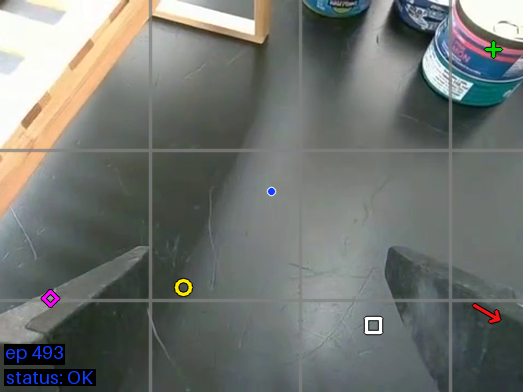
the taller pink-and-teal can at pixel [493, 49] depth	279 mm
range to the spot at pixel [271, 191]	290 mm
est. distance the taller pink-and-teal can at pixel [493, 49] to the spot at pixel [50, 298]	331 mm
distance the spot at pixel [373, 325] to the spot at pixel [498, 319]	193 mm
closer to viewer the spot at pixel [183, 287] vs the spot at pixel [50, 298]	The spot at pixel [50, 298]
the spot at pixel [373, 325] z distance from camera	248 mm
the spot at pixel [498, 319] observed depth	69 mm
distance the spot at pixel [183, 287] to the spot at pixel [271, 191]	103 mm
